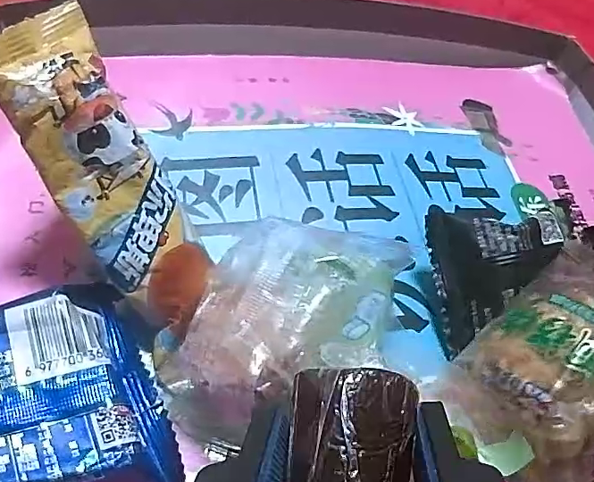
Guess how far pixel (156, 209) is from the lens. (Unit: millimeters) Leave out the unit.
151
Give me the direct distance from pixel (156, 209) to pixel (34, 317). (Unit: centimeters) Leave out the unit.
4.5
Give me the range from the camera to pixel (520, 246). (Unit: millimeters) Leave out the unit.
171
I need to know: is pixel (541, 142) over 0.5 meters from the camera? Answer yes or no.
No.
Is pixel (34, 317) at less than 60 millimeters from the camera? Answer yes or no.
No.
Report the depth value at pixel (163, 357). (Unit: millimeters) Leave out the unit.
144
